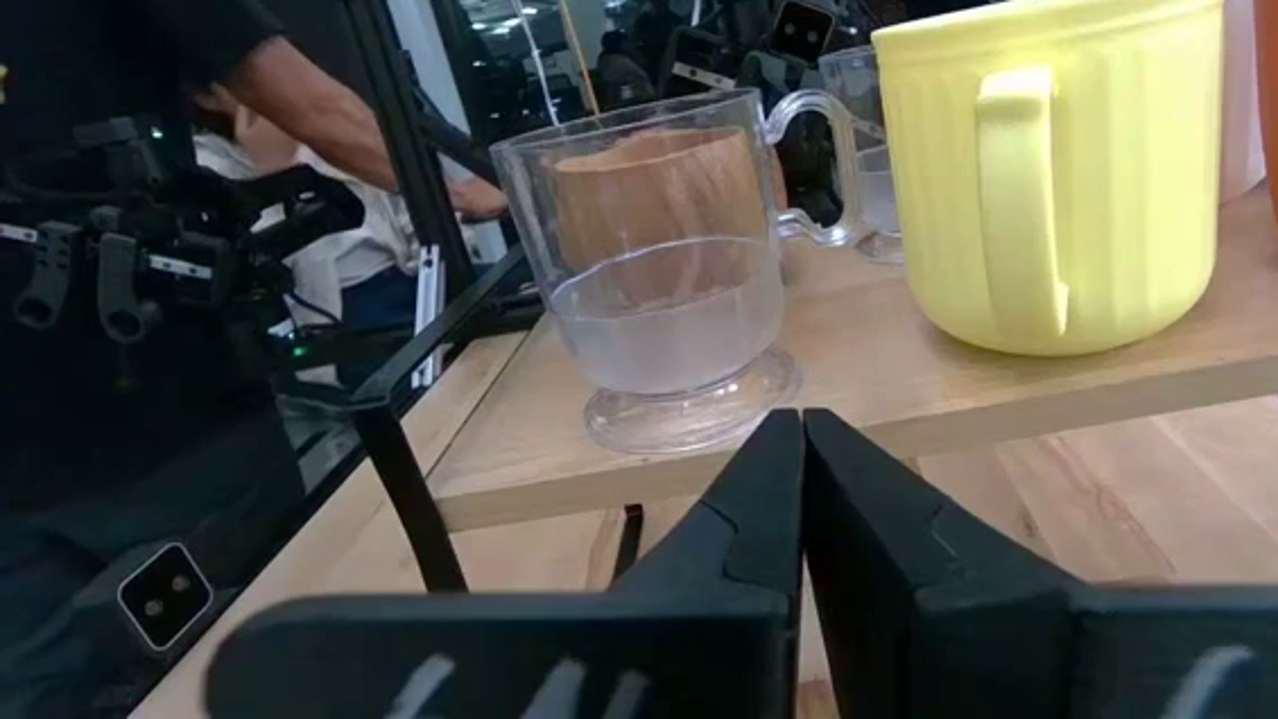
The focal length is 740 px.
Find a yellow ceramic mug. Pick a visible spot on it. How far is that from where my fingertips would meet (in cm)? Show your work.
Where the fingertips would meet: at (810, 436), depth ≈ 10.9 cm
Yellow ceramic mug: at (1077, 62), depth ≈ 16.0 cm
Ahead = object depth − fingertip depth = 16.0 − 10.9 = 5.1 cm
Right of the fingertips ≈ 6.4 cm
Down from the fingertips ≈ -7.4 cm
Straight-line distance = √(ahead² + right² + down²) = √(5.1² + 6.4² + (-7.4)²) = 11.0 cm
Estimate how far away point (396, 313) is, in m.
0.884
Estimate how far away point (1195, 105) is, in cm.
17.5
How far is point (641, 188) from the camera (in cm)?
19.2
